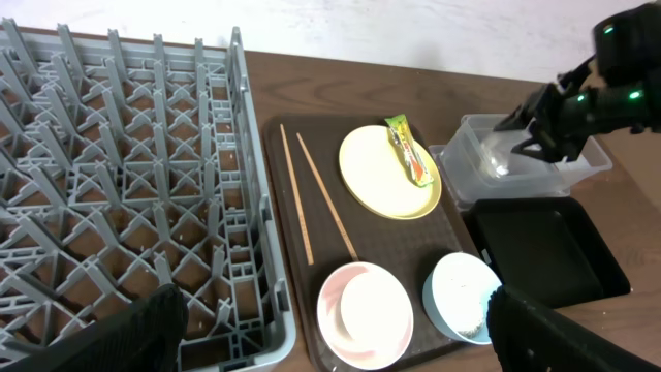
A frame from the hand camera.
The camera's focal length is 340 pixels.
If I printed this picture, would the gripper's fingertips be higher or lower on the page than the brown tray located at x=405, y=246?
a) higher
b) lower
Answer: b)
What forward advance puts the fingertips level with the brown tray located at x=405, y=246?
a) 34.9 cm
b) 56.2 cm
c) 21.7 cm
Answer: a)
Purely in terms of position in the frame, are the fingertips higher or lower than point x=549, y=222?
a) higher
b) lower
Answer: b)
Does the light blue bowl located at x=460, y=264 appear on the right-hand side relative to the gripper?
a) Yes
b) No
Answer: a)
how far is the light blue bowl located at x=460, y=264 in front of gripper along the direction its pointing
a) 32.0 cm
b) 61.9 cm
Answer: a)
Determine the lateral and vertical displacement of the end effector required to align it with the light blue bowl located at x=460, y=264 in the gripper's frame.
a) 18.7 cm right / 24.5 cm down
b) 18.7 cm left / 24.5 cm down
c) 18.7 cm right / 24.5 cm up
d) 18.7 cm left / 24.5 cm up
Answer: a)
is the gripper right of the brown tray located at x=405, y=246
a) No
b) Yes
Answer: a)
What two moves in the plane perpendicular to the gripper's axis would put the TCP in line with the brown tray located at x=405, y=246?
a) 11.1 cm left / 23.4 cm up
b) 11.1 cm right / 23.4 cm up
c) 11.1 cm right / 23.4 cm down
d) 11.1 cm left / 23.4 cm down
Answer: c)
